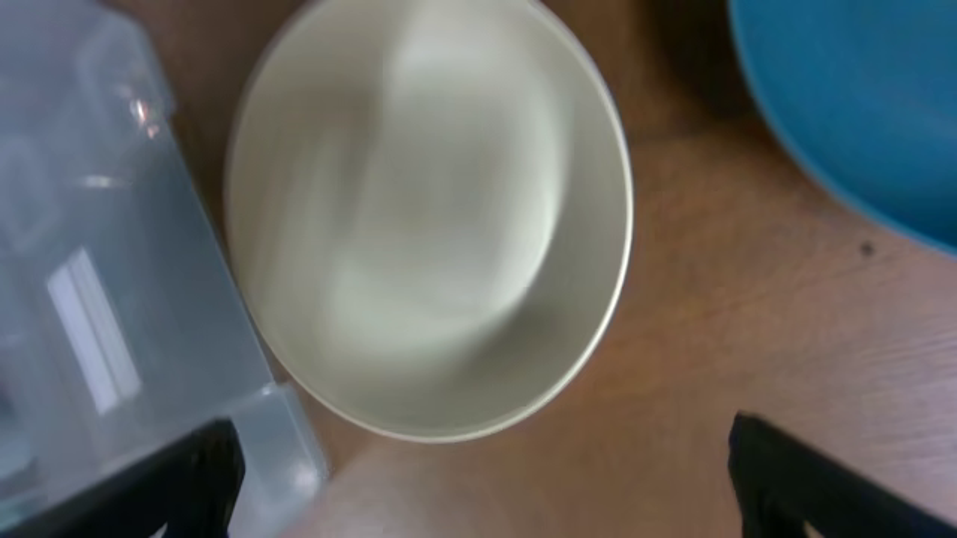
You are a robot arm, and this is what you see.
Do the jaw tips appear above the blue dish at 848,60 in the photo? no
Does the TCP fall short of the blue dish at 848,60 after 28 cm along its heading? no
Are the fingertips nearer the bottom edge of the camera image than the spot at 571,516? no
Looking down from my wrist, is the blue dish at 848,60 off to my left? no
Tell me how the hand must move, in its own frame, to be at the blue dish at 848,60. right: 13.7 cm / up: 6.7 cm / forward: 12.1 cm
